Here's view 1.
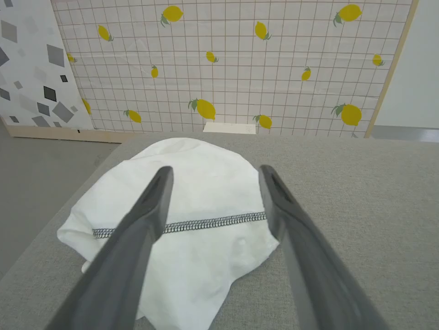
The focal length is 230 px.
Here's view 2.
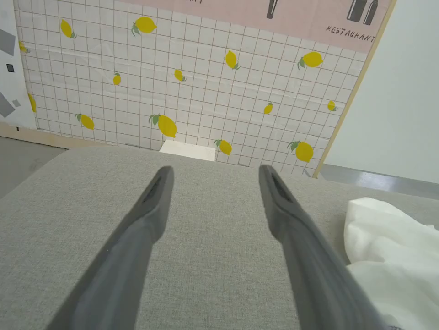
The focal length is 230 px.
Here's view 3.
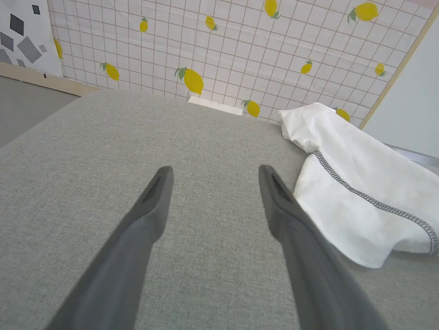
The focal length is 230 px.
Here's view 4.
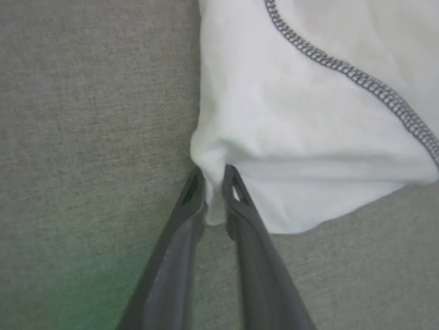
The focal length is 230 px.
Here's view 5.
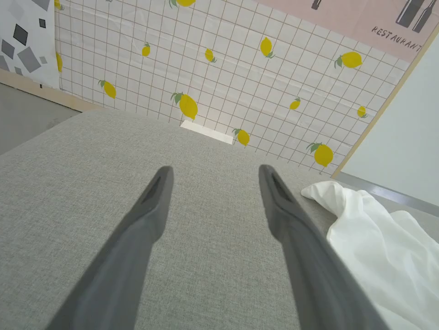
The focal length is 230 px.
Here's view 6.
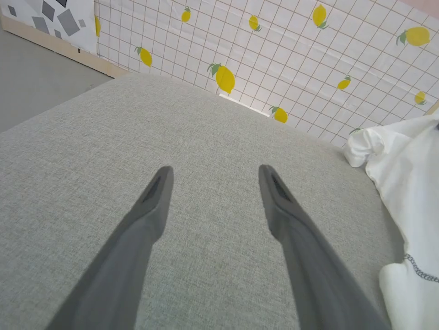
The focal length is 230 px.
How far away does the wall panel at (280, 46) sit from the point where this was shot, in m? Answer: Somewhere near 0.763 metres.
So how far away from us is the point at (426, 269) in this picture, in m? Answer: 0.229 metres from the camera.
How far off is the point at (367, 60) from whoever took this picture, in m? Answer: It's 0.724 metres away.
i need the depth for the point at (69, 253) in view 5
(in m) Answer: Approximately 0.186 metres.
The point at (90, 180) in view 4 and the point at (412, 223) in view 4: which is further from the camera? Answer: The point at (412, 223) in view 4 is deeper.
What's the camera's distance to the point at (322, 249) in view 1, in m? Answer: Close to 0.088 metres.
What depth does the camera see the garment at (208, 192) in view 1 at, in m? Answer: About 0.223 metres.
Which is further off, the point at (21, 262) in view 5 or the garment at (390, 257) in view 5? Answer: The farther one is the garment at (390, 257) in view 5.
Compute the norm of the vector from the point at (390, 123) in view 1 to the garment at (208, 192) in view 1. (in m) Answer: Straight line: 1.269 metres.
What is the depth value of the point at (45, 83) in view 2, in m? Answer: The point at (45, 83) in view 2 sits about 0.847 metres away.
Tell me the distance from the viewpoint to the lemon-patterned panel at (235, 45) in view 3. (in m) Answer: Its depth is about 0.787 metres.
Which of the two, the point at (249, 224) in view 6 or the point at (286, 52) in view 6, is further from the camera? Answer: The point at (286, 52) in view 6 is the more distant one.
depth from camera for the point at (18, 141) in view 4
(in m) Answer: The point at (18, 141) in view 4 sits about 0.091 metres away.
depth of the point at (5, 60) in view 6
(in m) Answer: Somewhere near 0.884 metres.
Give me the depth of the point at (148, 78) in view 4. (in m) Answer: Approximately 0.104 metres.
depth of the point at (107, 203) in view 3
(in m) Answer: 0.215 metres, roughly.
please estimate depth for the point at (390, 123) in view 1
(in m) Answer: The point at (390, 123) in view 1 sits about 1.131 metres away.
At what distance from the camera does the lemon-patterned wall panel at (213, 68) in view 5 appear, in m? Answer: Approximately 0.835 metres.
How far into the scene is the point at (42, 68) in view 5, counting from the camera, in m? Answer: That's 0.915 metres.
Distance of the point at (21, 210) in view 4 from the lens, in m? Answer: 0.087 metres or so.
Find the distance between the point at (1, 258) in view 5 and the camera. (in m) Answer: I'd estimate 0.164 metres.
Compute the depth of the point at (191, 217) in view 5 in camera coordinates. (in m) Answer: Estimated at 0.257 metres.
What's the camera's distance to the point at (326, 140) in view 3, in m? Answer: Depth: 0.332 metres.
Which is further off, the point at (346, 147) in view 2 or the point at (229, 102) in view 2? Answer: Farther: the point at (346, 147) in view 2
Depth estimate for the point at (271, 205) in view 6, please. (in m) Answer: Roughly 0.106 metres.
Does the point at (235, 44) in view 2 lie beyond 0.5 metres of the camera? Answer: Yes
